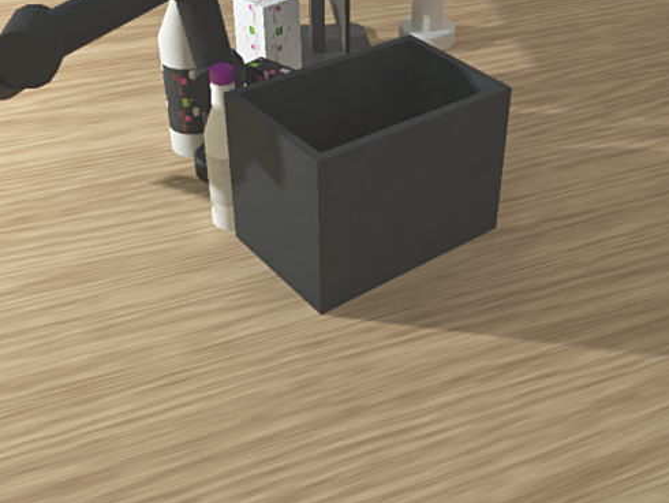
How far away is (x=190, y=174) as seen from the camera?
135.8 cm

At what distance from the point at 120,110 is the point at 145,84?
0.321ft

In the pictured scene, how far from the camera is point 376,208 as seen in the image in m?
1.07

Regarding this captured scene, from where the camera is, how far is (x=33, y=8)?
1.05 meters

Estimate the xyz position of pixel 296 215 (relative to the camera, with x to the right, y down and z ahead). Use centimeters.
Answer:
(-4.4, -4.3, 105.6)

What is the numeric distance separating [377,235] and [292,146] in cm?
16.7

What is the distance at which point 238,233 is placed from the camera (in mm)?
1221

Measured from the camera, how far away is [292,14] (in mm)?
1415

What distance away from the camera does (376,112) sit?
4.115 ft

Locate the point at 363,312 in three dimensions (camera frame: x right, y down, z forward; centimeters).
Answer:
(3.6, 7.4, 110.6)

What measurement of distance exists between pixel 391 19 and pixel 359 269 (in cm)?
87.6

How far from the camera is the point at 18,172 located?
136.5 centimetres

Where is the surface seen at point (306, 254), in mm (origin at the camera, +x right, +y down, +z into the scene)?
(-33, 4, 1074)

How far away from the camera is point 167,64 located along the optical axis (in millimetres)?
1311

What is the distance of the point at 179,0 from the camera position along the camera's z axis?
3.795 ft
